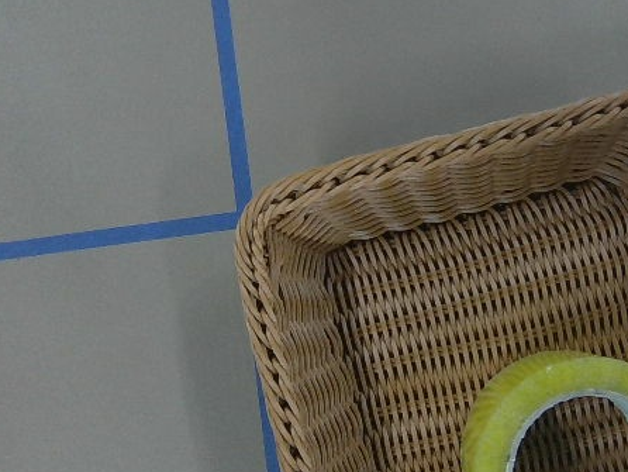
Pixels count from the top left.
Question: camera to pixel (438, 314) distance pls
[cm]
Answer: The camera is 35.1cm from pixel (438, 314).

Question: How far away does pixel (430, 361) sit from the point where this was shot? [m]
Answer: Depth: 0.350m.

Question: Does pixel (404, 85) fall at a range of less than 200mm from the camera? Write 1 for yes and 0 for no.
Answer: 0

